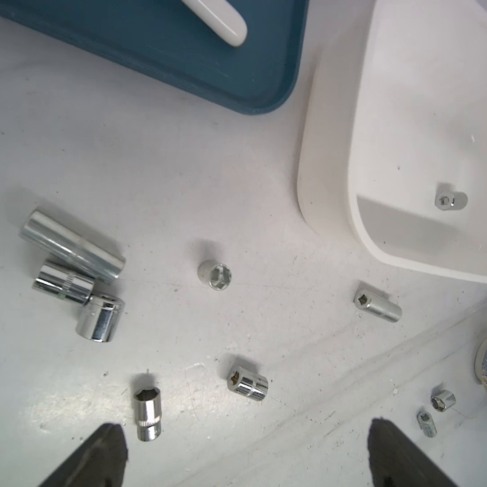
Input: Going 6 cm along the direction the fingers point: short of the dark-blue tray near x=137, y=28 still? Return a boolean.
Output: true
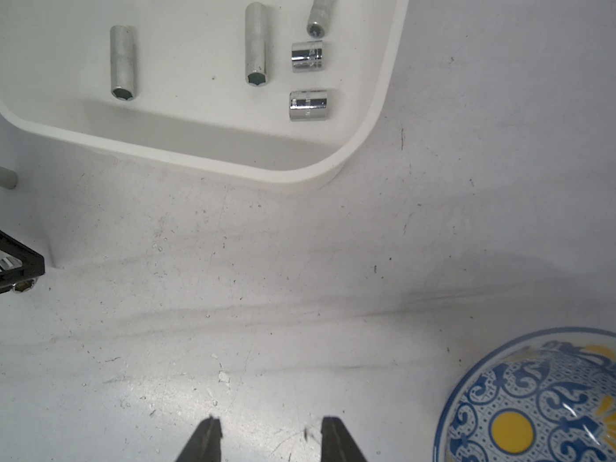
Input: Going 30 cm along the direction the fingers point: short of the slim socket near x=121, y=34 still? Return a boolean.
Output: false
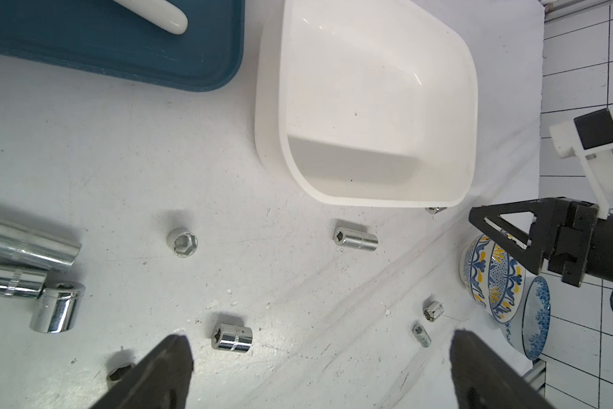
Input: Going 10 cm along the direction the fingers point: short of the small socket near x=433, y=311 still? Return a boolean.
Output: true
